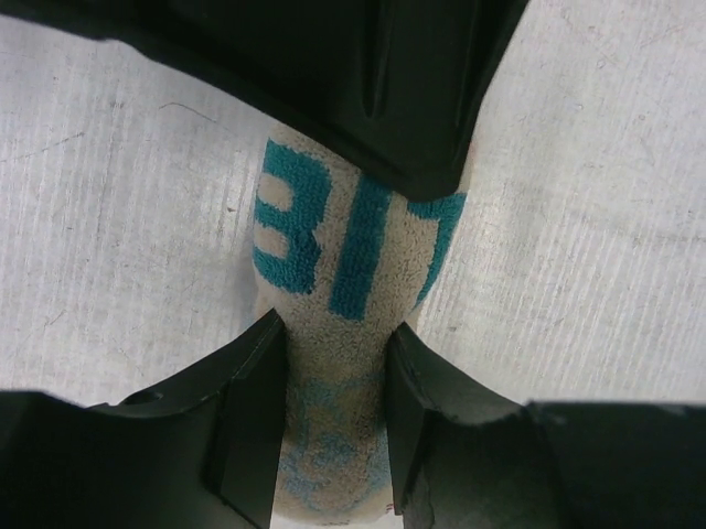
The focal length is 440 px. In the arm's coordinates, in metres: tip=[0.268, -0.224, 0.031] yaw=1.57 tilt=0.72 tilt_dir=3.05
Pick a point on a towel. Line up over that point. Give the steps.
Towel: pixel (349, 254)
Spot straight below the gripper: (336, 319)
Offset right in the image ≈ 0.002 m
Offset up in the image ≈ 0.028 m
Image right, in the arm's axes = (cos(yaw), sin(yaw)) = (cos(1.57), sin(1.57)) = (0.001, 1.000)
Image up, in the arm's axes = (-sin(yaw), cos(yaw)) = (-1.000, 0.001)
Move = offset right * image right + offset up * image up = 0.002 * (0.001, 1.000) + 0.028 * (-1.000, 0.001) = (-0.028, 0.002) m
Goal = tip + move = (0.268, -0.224) + (-0.028, 0.002) = (0.240, -0.222) m
Length of the move = sqrt((-0.028)^2 + 0.002^2) = 0.028 m
Already lined up (within 0.02 m)? 0.028 >= 0.02, so no
